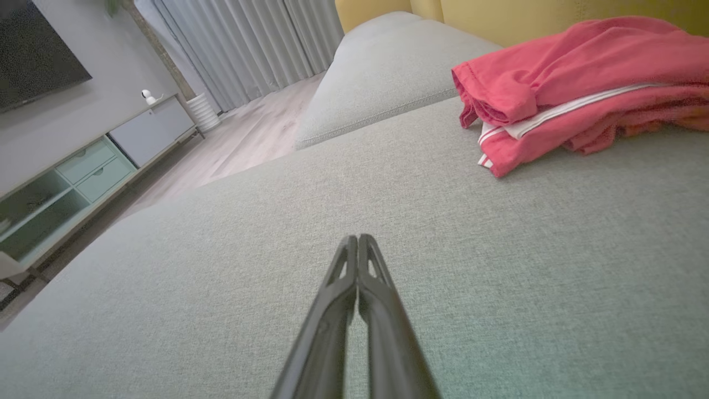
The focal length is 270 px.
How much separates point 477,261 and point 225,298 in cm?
20.6

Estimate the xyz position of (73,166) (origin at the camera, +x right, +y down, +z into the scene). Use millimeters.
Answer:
(-1796, -350, 1664)

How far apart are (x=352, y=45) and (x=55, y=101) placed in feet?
7.239

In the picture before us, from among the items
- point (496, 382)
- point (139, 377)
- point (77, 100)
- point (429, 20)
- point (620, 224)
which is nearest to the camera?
point (496, 382)

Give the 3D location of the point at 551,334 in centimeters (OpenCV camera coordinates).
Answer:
(10.2, 5.9, 13.8)

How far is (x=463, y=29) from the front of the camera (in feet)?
3.215

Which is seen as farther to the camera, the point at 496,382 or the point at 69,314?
the point at 69,314

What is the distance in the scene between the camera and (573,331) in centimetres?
13.6

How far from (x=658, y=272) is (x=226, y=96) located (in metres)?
4.326

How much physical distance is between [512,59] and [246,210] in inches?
12.92

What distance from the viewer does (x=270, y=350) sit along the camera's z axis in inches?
7.43

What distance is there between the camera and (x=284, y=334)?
0.632 feet

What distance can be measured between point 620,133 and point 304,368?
0.291 metres

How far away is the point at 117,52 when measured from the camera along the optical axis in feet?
7.841

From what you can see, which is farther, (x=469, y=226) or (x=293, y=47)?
(x=293, y=47)

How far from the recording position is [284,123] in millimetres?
2144

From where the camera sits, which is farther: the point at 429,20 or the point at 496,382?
the point at 429,20

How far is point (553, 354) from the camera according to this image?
0.438ft

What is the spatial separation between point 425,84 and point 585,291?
0.533 m

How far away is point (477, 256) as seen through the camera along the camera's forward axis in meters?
0.181

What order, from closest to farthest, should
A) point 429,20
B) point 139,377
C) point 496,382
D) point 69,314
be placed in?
1. point 496,382
2. point 139,377
3. point 69,314
4. point 429,20

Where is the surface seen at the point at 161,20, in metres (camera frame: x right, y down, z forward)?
(-2.265, -2.352, 3.058)

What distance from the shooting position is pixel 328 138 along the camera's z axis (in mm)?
614
